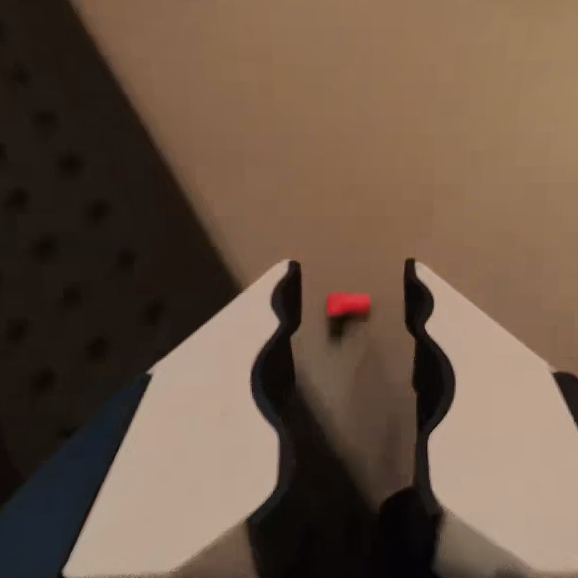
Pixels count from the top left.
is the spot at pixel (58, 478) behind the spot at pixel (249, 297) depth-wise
no
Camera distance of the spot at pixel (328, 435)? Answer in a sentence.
That's 18.7 centimeters.
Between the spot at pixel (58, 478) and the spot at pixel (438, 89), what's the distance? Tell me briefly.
Approximately 17.9 centimeters.
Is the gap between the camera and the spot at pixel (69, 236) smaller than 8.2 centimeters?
no
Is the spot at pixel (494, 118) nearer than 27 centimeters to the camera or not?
yes
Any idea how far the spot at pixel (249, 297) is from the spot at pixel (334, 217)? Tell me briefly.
~9.0 centimeters
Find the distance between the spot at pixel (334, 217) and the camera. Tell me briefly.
Estimated at 19.9 centimeters.
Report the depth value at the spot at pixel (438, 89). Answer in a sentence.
The depth is 19.5 centimeters.
